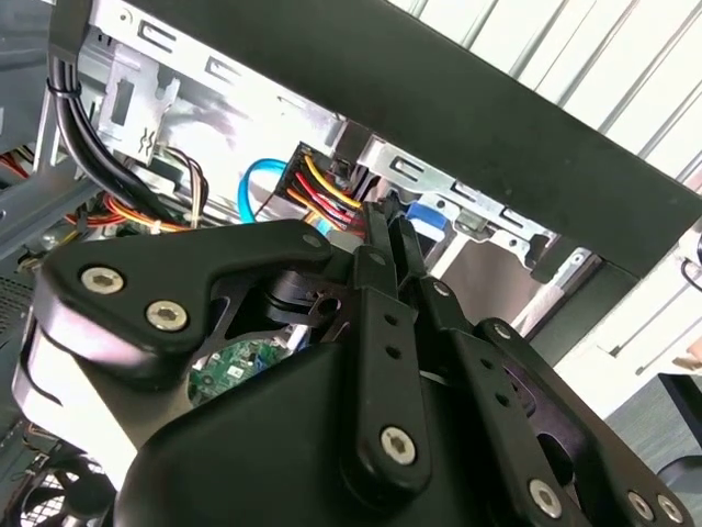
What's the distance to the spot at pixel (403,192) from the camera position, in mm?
175 millimeters

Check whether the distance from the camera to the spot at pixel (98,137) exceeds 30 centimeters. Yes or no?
no

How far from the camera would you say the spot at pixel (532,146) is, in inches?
5.7 inches

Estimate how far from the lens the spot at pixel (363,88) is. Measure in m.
0.137 meters

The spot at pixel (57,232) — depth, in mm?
337 millimeters

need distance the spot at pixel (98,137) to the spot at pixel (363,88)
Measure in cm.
13.2 centimeters

